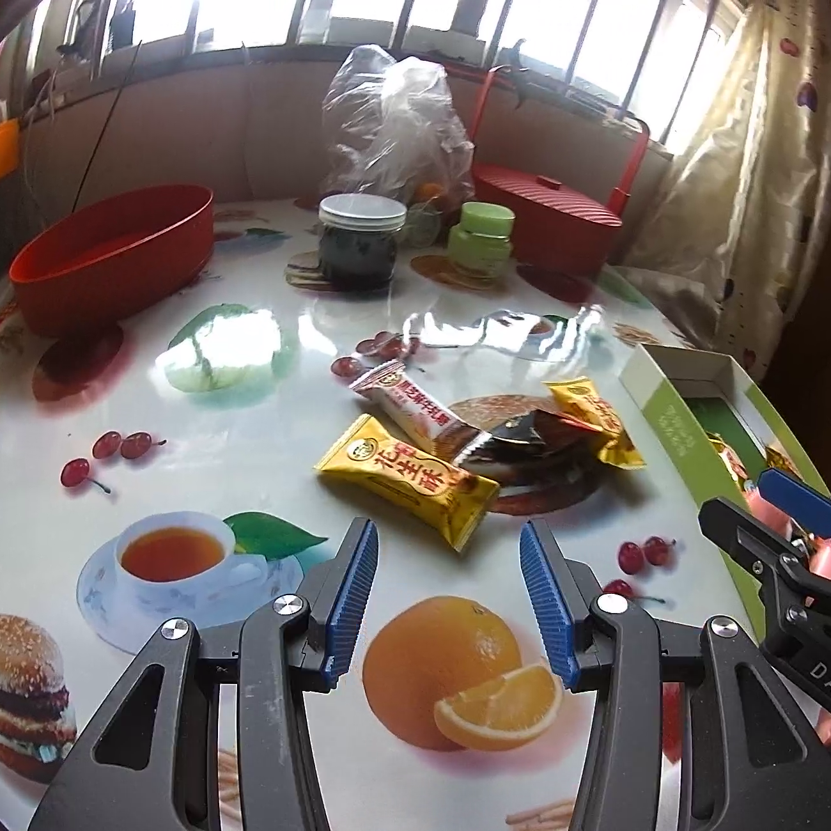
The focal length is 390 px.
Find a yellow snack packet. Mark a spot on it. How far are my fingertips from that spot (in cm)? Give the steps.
Where the fingertips would meet: pixel (444, 532), depth: about 13.1 cm
Yellow snack packet: pixel (449, 497), depth: about 16.4 cm
Ahead = object depth - fingertip depth = 16.4 - 13.1 = 3.3 cm
Right of the fingertips: about 0.2 cm
Down from the fingertips: about -0.6 cm
Total distance = sqrt(ahead^2 + right^2 + down^2) = sqrt(3.3^2 + 0.2^2 + (-0.6)^2) = 3.4 cm
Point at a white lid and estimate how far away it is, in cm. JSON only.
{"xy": [353, 211], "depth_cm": 26.0}
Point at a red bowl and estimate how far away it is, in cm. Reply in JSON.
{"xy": [130, 249], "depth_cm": 18.6}
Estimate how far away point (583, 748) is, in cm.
11.6
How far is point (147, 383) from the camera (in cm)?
18.6
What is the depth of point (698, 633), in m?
0.068
